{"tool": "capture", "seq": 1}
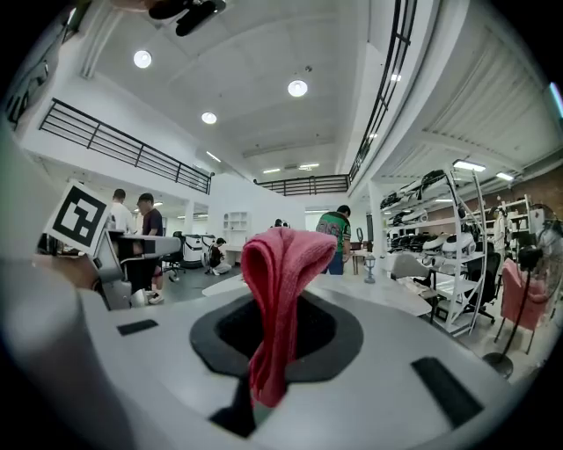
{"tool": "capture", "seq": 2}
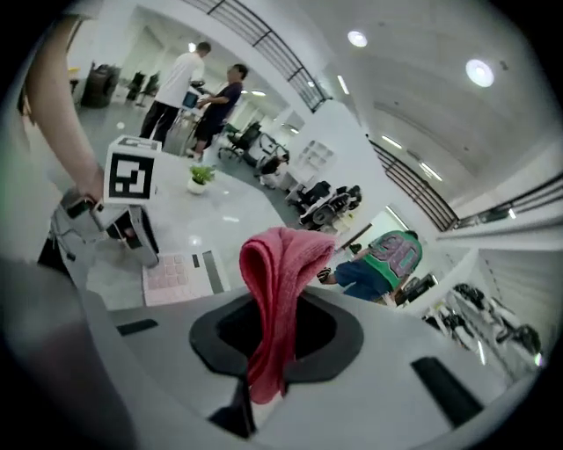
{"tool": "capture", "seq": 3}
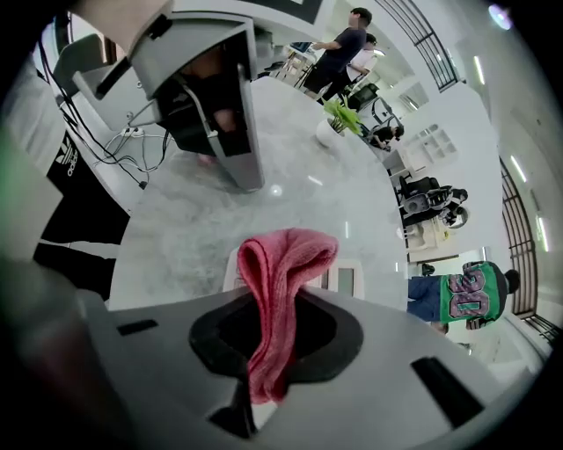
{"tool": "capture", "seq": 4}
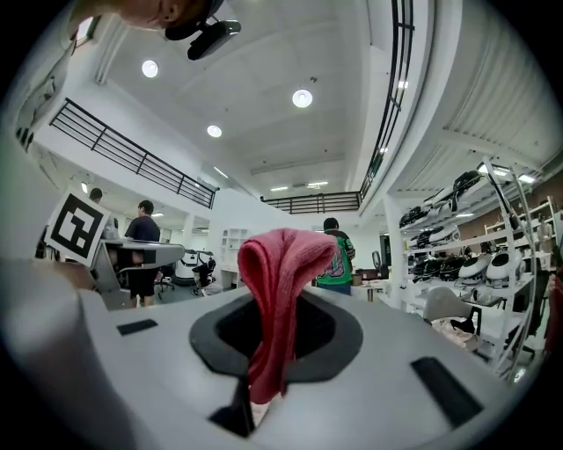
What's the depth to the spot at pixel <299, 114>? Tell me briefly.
About 3.74m from the camera.
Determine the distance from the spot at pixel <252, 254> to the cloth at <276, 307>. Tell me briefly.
The distance is about 0.04m.
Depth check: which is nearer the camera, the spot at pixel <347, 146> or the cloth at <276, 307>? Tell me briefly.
The closer one is the cloth at <276, 307>.
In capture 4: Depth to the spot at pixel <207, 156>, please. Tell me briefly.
About 4.85m from the camera.
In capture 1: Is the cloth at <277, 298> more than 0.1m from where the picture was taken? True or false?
False.
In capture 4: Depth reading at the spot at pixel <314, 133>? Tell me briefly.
Roughly 4.42m from the viewpoint.
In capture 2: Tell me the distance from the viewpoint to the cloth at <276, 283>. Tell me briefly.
Estimated at 0.08m.
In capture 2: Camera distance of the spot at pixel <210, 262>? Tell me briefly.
0.25m, roughly.
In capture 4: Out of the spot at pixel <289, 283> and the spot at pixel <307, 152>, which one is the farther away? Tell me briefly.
Looks like the spot at pixel <307, 152>.
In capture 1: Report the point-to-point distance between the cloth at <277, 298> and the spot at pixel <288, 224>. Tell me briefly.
They're about 4.19m apart.
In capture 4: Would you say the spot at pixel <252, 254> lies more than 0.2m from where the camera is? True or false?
False.
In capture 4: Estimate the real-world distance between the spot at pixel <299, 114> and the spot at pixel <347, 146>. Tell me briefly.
Around 2.40m, point to point.
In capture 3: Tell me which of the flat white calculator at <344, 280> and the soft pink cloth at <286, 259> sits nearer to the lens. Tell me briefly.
the soft pink cloth
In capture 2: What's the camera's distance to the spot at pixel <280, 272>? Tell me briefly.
It's 0.08m away.
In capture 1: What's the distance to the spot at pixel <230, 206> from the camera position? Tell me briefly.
About 4.61m.
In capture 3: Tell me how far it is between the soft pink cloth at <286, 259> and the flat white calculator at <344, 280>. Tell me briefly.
Around 0.09m.
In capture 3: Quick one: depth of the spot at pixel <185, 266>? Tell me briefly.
0.10m.
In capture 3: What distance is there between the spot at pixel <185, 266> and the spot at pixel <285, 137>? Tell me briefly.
Just about 0.23m.
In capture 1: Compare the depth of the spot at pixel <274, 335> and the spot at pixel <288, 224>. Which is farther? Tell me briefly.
It would be the spot at pixel <288, 224>.
